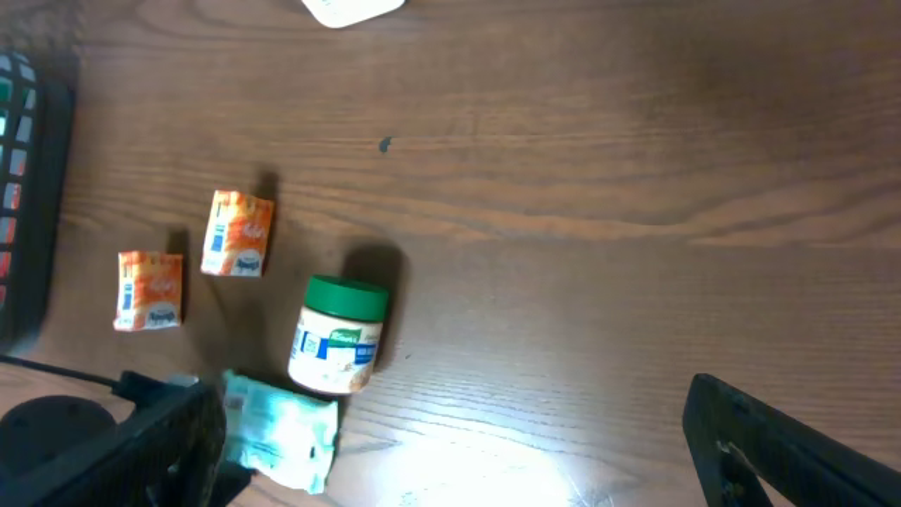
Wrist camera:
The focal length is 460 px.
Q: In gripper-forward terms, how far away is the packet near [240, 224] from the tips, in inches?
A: 12.0in.
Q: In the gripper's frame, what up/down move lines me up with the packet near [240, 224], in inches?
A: 3.0in down.
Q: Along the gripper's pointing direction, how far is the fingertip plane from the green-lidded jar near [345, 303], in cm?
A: 22.9cm.
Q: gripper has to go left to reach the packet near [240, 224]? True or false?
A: True.
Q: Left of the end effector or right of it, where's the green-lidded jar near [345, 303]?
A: Left.
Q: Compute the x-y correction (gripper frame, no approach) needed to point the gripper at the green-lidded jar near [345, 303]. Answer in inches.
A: 3.1in left and 4.3in down.
